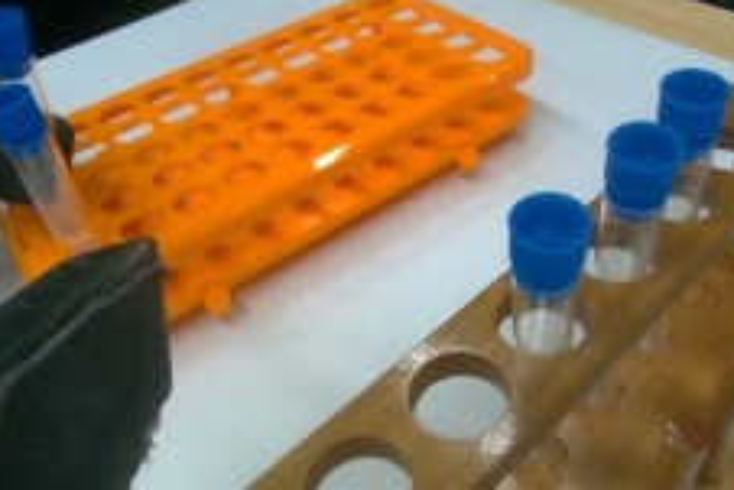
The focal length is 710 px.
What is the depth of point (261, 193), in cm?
28.1
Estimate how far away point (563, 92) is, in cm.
40.3
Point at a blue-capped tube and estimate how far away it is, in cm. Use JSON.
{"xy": [547, 222], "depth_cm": 14.2}
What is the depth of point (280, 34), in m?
0.38
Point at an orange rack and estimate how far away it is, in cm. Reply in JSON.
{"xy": [241, 154], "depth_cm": 30.0}
